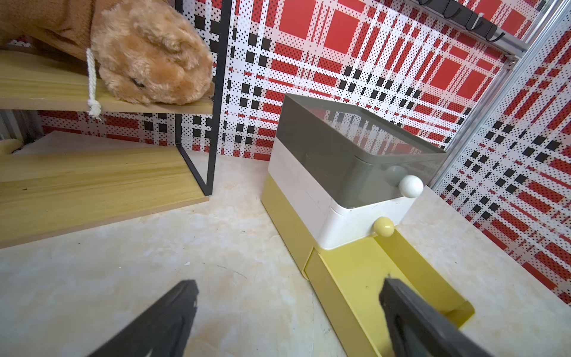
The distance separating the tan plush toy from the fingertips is 0.245m.
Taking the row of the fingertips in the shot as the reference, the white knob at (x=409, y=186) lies above it.
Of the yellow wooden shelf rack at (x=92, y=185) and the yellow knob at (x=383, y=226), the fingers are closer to the yellow knob.
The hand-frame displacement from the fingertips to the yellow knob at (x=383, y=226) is 0.139m to the right, 0.106m down and 0.169m forward.
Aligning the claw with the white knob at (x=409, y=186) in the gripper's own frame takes 0.155m to the right and 0.038m down.
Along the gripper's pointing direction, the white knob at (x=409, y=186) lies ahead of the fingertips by 0.161m.
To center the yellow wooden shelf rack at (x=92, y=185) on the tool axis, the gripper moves 0.329m to the left and 0.076m down.
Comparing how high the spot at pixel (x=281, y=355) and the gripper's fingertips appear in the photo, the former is lower.
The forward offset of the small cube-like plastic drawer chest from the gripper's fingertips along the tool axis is 0.201m.
